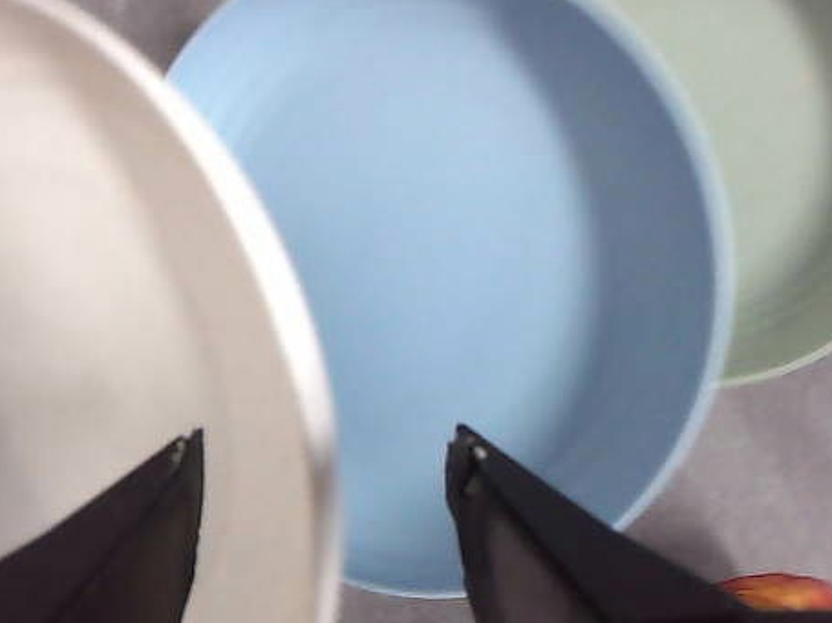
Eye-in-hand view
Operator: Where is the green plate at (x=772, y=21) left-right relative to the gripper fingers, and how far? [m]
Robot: About 0.169 metres to the right.
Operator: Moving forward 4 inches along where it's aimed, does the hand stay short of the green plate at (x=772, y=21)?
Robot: Yep
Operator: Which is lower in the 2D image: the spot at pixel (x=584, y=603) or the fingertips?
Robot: In the 2D image, the spot at pixel (x=584, y=603) appears lower than the fingertips.
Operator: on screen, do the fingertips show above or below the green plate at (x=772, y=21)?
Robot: In the photo, the fingertips are below the green plate at (x=772, y=21).
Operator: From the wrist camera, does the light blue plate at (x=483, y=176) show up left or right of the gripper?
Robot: Confirmed: right.
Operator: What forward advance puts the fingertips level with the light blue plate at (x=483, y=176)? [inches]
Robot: About 5.2 inches along the axis.
